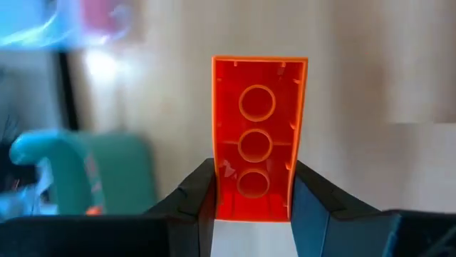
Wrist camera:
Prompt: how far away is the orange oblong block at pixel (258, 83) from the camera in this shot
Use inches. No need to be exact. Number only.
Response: 3

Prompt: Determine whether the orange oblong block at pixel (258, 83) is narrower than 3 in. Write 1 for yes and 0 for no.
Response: 1

